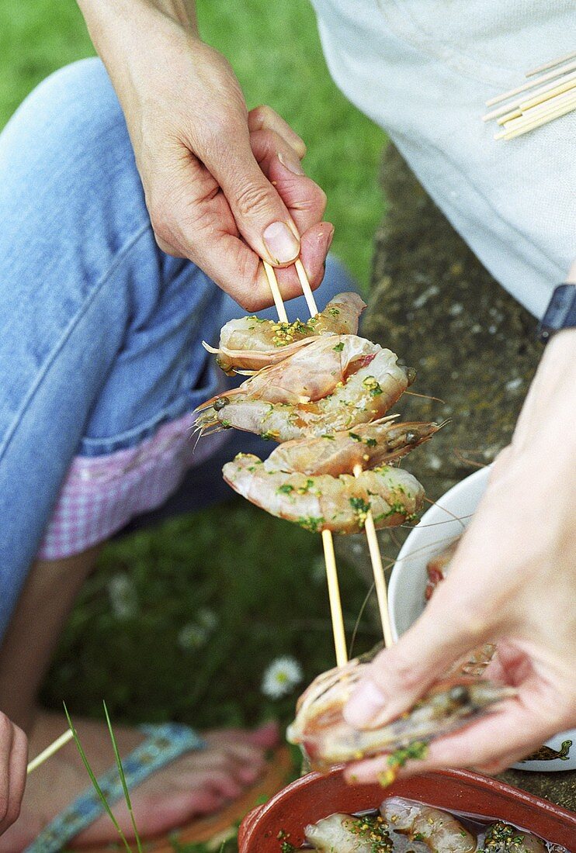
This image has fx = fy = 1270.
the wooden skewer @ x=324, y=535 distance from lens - 54.4 centimetres
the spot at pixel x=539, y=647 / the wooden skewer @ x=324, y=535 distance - 11.7 centimetres
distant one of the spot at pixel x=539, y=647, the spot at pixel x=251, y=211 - the spot at pixel x=251, y=211
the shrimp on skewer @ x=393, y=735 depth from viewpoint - 47.9 centimetres
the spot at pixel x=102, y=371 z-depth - 73.3 centimetres
